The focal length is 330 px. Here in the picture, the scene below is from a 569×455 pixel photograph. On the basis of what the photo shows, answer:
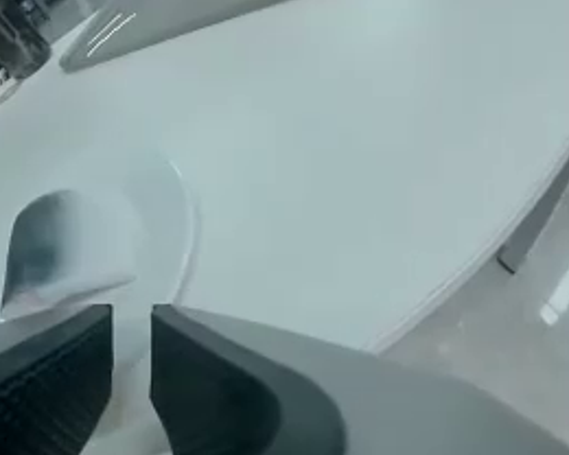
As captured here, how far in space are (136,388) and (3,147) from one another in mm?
309

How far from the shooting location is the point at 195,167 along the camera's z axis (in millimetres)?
175

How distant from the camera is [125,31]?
30.1 cm

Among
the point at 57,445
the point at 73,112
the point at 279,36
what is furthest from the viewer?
the point at 73,112

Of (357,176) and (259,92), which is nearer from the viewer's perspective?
(357,176)

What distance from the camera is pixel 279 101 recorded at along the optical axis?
7.27 inches

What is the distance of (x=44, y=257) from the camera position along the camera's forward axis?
5.03 inches

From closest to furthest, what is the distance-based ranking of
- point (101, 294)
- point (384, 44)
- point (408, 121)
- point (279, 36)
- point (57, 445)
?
point (57, 445) < point (101, 294) < point (408, 121) < point (384, 44) < point (279, 36)

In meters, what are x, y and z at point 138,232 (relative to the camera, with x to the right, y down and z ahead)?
(-0.068, 0.005, 0.150)

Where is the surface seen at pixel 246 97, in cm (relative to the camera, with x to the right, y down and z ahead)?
(-1.9, -7.7, 19.3)

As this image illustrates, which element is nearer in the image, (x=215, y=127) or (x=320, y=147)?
(x=320, y=147)

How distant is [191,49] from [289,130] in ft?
0.459

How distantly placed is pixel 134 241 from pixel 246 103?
0.104 m

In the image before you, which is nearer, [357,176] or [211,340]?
[211,340]

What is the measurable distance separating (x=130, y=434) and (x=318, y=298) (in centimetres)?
8.6

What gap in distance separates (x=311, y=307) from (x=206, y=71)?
177 millimetres

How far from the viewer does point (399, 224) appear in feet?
0.449

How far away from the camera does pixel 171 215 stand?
157mm

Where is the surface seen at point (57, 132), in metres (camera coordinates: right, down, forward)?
(-0.195, -0.080, 0.236)

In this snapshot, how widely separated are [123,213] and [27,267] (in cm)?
5.5

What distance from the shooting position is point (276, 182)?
0.520 ft

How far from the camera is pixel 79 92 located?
265mm

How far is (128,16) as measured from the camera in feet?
1.082
